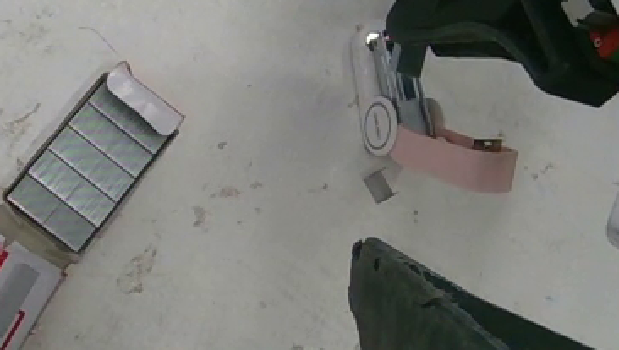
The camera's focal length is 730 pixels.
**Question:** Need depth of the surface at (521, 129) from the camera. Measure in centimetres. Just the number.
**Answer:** 38.7

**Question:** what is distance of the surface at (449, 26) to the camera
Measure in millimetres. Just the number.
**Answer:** 274

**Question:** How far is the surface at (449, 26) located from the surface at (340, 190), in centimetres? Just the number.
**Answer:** 9.3

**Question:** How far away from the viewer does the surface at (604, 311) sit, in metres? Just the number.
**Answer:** 0.383

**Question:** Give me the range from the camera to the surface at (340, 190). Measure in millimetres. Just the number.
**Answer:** 335

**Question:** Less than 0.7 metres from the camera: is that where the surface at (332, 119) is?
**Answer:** yes

